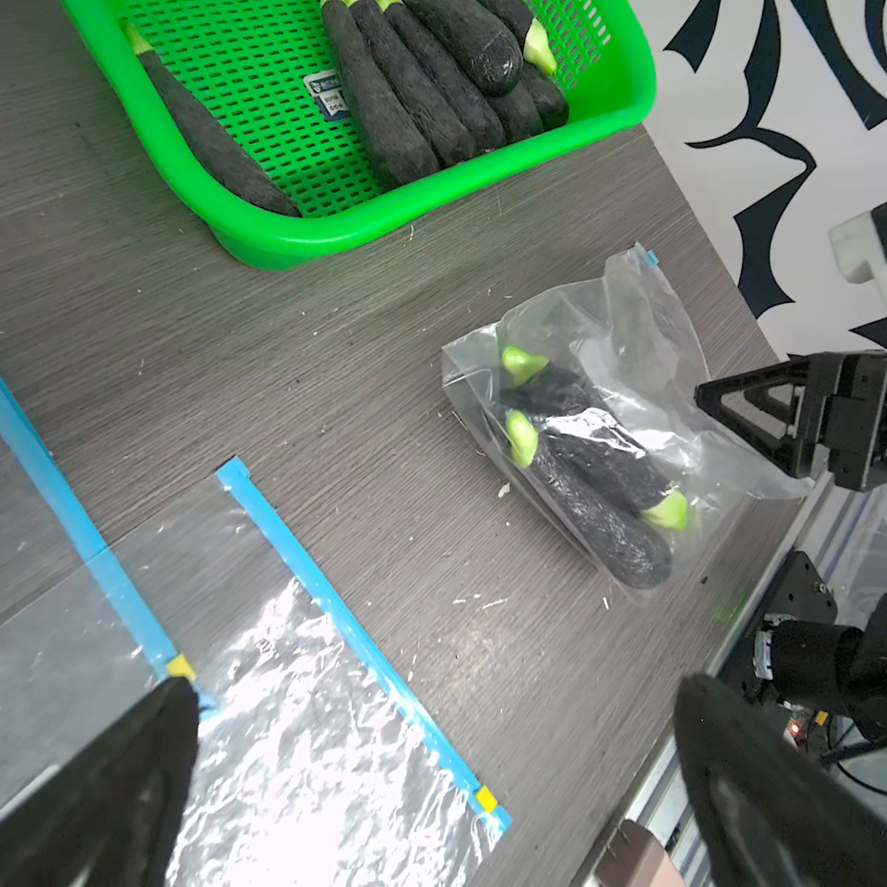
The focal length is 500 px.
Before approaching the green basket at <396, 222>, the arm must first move 1.5 centimetres to the left and 6.1 centimetres up.
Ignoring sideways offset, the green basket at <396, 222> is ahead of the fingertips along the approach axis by 20.6 centimetres.
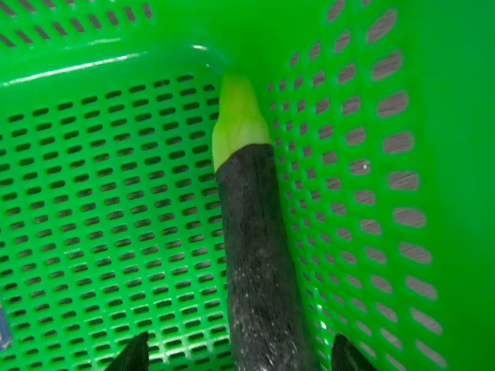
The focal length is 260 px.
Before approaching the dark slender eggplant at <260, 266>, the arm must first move 0.6 centimetres to the right and 2.0 centimetres up.
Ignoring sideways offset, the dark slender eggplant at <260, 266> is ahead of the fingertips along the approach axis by 1.9 centimetres.
